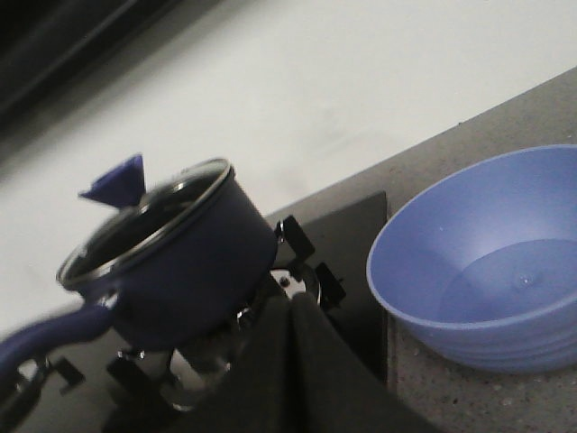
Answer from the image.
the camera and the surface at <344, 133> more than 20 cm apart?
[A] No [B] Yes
B
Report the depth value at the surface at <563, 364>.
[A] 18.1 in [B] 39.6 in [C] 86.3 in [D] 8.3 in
D
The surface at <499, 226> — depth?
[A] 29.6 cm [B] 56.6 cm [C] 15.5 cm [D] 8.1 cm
A
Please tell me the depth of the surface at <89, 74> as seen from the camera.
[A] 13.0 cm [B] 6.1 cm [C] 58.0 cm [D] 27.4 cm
C
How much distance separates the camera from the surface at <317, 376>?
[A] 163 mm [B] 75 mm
B
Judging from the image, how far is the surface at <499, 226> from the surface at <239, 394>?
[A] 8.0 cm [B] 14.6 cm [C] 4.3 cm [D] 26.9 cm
D
